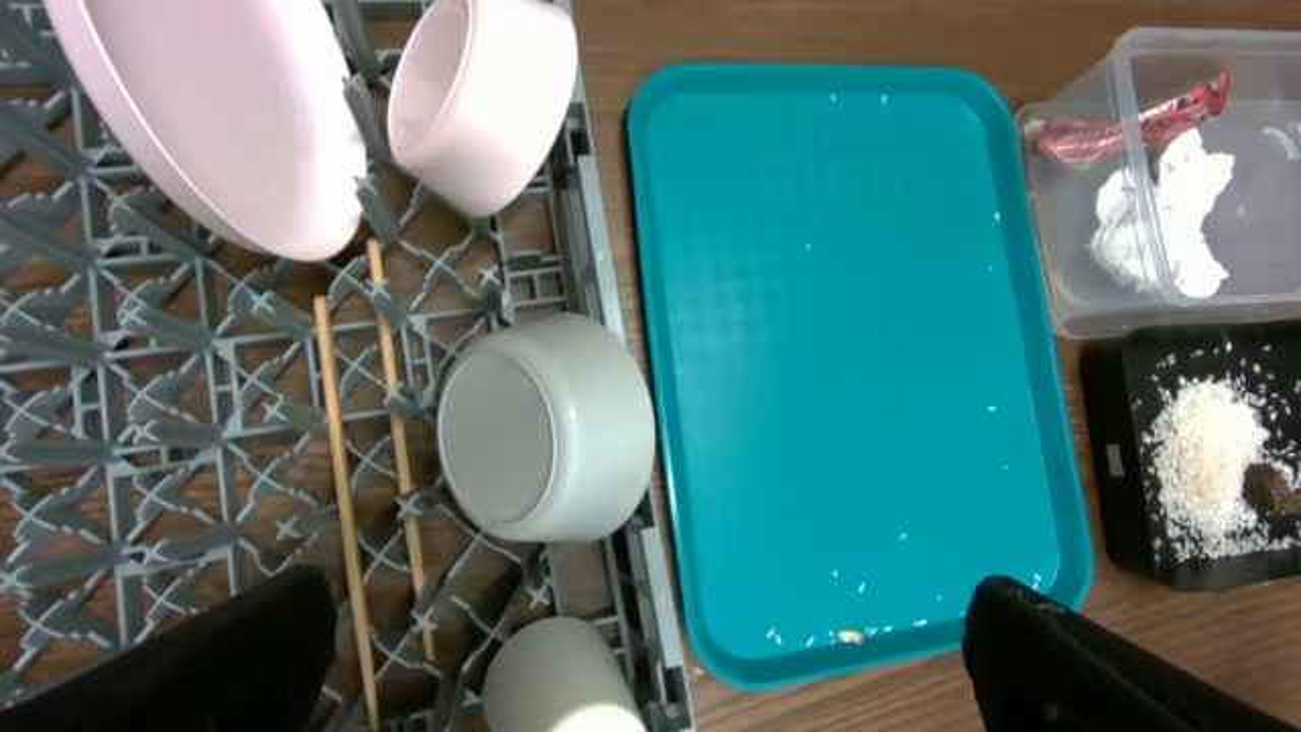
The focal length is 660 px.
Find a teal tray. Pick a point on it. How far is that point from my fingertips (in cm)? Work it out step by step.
Where the fingertips would meet: pixel (646, 602), depth ≈ 9.5 cm
Teal tray: pixel (834, 348), depth ≈ 45.6 cm
Forward = object depth - fingertip depth = 45.6 - 9.5 = 36.1 cm
Right of the fingertips ≈ 12.6 cm
Down from the fingertips ≈ -4.7 cm
Distance = sqrt(forward^2 + right^2 + down^2) = sqrt(36.1^2 + 12.6^2 + (-4.7)^2) = 38.5 cm
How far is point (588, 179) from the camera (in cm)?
33.2
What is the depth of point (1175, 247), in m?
0.508
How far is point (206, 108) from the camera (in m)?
0.286
